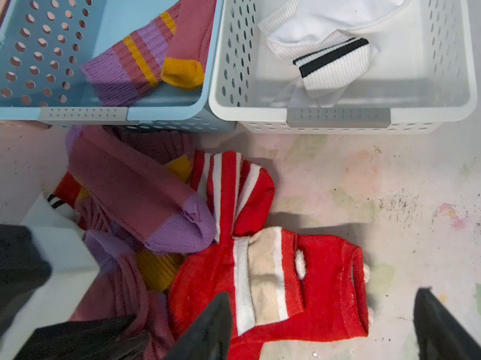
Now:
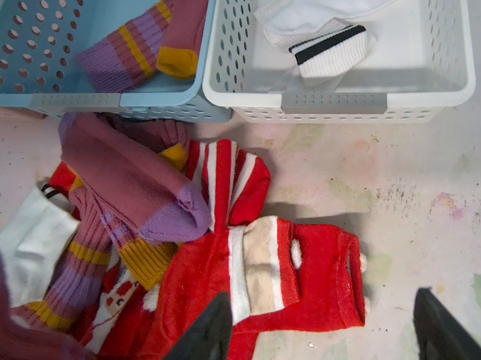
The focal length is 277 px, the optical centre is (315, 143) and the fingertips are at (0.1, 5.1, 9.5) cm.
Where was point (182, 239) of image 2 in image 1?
[188, 250]
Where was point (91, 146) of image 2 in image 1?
[98, 158]
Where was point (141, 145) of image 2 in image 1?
[147, 156]
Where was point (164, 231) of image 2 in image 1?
[170, 242]
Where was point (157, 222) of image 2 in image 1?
[164, 234]
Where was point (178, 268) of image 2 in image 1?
[184, 279]
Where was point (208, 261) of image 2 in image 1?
[213, 272]
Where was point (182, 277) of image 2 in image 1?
[189, 288]
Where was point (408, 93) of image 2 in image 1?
[411, 108]
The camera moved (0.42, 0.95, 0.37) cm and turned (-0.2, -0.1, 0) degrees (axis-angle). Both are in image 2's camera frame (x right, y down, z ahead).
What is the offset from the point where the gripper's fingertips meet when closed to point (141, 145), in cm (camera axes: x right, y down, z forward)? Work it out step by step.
Same point in image 1: (147, 156)
Lens distortion: small
Corrected for the turn = (147, 156) rotated by (0.2, 0.1, 0) degrees = (148, 155)
Shift in y = 155 - 145 = 10 px
Pixels from centre = 155 - 143 = 12 px
Depth = (focal length * move down - pixels from centre * move ahead) / shift = (277 * 0.95 - 12 * 0.37) / 10 = (263.15 - 4.44) / 10 = 258.71 / 10 = 25.9 cm
Right of the camera = (x - centre x) * depth / focal length = (141 - 315) * 25.9 / 277 = -16.3 cm
Down from the camera = (y - centre y) * depth / focal length = (145 - 143) * 25.9 / 277 = 0.2 cm
Offset = (right, down, depth) - fingertips = (-16.3, 0.2, 25.9) - (0.1, 5.1, 9.5) = (-16.4, -4.9, 16.4) cm
Between the fingers? no
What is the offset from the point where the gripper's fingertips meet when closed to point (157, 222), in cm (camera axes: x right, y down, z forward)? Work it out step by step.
Same point in image 1: (164, 234)
Lens distortion: small, but non-square pixels can throw off triangulation
Estimated depth ≈ 23.7 cm
Right of the camera ≈ -13.5 cm
Down from the camera ≈ 6.3 cm
Offset = (right, down, depth) - fingertips = (-13.5, 6.3, 23.7) - (0.1, 5.1, 9.5) = (-13.6, 1.2, 14.2) cm
Between the fingers? no
